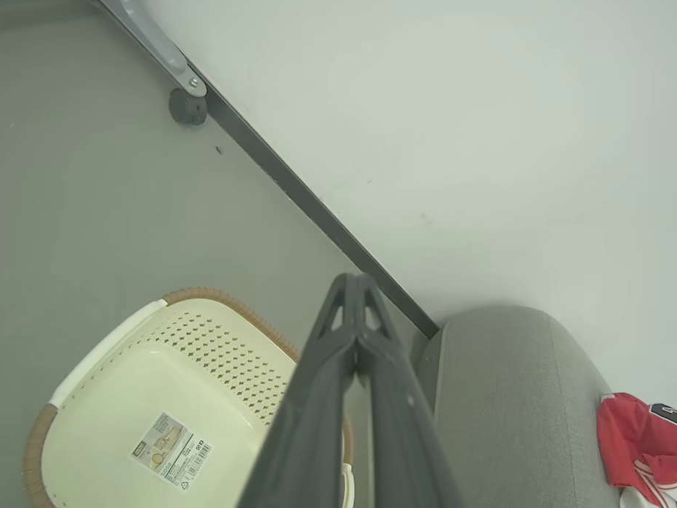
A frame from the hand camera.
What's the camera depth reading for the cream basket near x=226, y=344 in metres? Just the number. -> 0.46
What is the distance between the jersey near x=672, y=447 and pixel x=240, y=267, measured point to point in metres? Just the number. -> 0.74
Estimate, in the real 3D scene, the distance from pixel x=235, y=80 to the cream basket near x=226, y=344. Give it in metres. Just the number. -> 0.48
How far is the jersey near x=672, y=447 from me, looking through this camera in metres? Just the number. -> 0.48
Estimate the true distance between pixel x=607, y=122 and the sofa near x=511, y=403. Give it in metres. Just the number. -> 0.47
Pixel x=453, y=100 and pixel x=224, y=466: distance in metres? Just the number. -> 0.64
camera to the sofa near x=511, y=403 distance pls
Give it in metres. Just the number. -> 0.57
